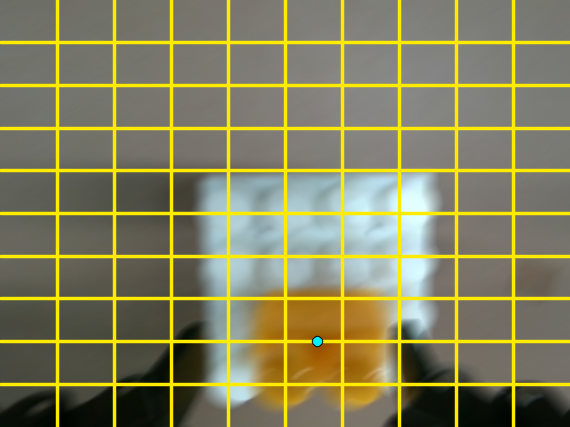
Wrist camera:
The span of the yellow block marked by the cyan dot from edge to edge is 5.9 cm.
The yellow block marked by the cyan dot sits 17.8 cm from the camera.
